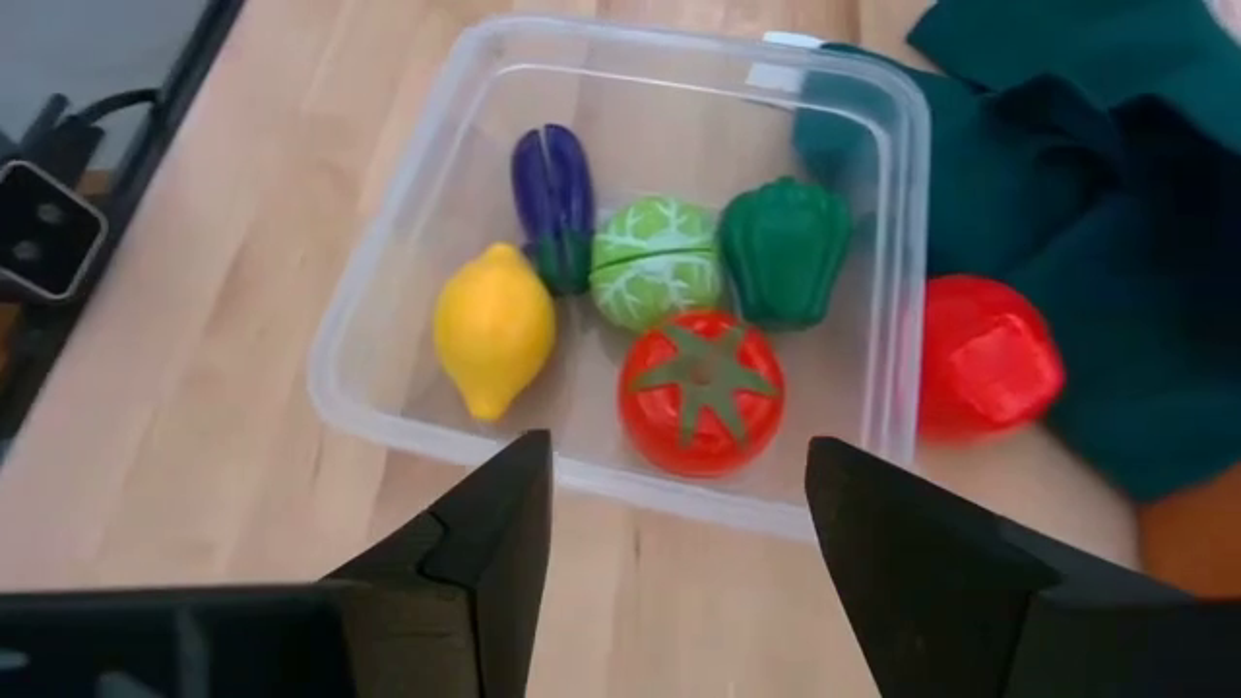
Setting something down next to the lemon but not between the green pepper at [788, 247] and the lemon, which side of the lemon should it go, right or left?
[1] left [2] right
1
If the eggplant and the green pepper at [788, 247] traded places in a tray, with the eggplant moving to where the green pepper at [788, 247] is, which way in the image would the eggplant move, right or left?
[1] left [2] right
2
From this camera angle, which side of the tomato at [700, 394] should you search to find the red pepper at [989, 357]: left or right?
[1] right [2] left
1
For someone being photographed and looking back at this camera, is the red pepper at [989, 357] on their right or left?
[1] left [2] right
1
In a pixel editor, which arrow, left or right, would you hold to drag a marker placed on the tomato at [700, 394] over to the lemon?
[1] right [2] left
2
